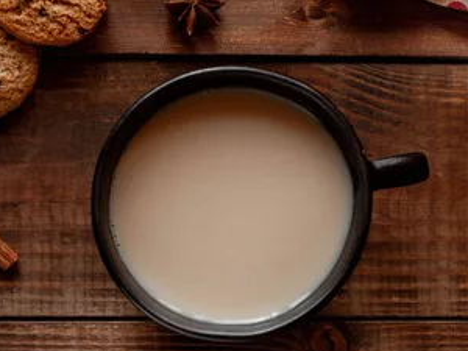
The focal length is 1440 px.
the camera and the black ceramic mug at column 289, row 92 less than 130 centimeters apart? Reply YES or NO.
YES
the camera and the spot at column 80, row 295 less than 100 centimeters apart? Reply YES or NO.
YES
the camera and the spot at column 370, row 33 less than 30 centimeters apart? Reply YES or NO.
NO
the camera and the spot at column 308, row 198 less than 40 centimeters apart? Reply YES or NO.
NO
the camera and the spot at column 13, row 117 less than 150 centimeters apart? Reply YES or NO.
YES
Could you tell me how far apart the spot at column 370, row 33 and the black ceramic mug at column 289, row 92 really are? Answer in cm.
7.8 centimeters
